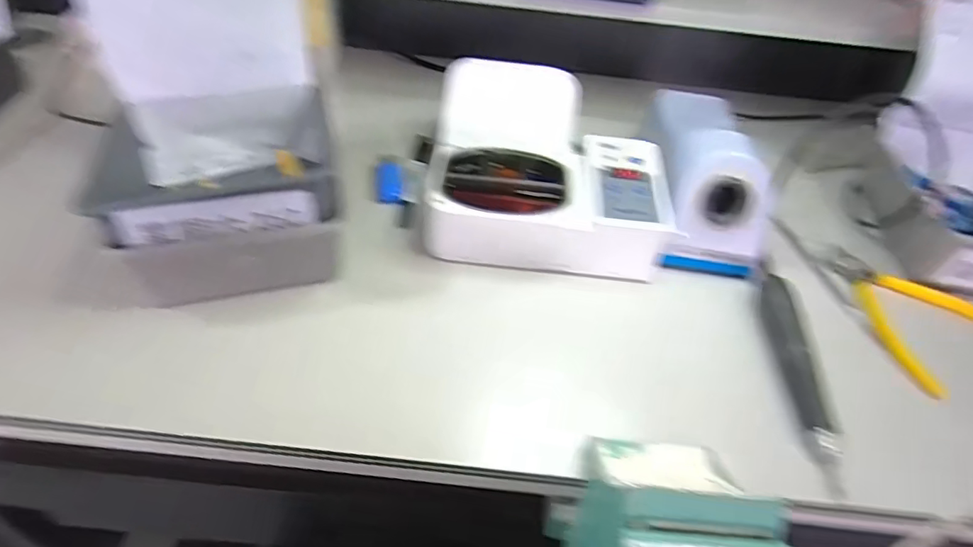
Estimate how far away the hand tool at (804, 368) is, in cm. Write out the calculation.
Opposite edges: (765, 263), (842, 500)
Physical size parallel to the image plane: about 17.7 cm
Apparent size = sqrt((842 - 765)^2 + (500 - 263)^2) = 249 px
Focal length: about 530 px
Depth = focal length * physical size / apparent size = 530 * 17.7 / 249 = 37.7 cm
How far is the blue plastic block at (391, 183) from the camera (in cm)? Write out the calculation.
Opposite edges: (389, 157), (389, 204)
Physical size parallel to the image plane: about 4.4 cm
Apparent size = 204 - 157 = 47 px
Depth = focal length * physical size / apparent size = 530 * 4.4 / 47 = 49.6 cm
